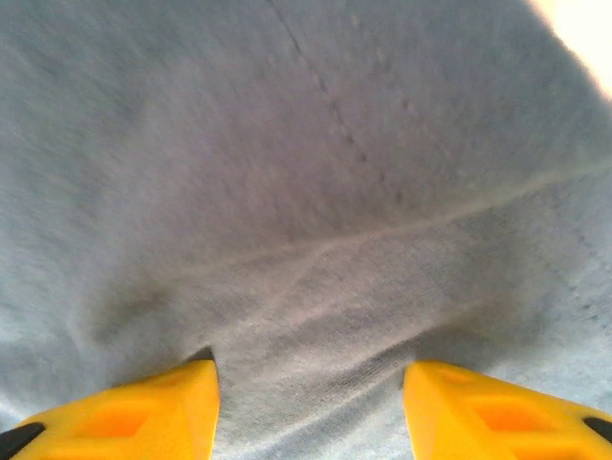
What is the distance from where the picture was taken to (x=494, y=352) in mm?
90

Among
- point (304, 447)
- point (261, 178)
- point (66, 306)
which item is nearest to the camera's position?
point (261, 178)

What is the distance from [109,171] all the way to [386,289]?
0.055m

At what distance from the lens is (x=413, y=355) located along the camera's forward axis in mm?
89

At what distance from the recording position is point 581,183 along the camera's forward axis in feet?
0.202

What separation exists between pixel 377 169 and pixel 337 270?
0.023 metres

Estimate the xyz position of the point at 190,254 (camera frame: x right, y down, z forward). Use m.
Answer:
(-0.022, 0.005, 0.075)

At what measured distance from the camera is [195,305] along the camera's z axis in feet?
0.270

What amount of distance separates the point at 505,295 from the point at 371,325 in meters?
0.028

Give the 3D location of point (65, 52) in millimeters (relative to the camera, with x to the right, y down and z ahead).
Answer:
(-33, -24, 53)

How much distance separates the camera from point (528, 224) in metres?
0.068

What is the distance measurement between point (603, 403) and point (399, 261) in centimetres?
7.5

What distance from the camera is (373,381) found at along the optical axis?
93 millimetres

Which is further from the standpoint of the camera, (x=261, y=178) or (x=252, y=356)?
(x=252, y=356)

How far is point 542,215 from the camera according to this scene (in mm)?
66

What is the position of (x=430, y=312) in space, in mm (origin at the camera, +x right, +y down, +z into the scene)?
(26, 17, 82)

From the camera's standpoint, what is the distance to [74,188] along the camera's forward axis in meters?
0.068

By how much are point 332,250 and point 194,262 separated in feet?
0.088

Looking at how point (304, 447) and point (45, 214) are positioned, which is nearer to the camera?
point (45, 214)

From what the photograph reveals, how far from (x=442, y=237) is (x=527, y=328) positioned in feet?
0.110

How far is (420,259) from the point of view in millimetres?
74

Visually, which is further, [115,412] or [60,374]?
[60,374]

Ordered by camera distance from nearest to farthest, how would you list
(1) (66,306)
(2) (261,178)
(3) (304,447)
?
1. (2) (261,178)
2. (1) (66,306)
3. (3) (304,447)
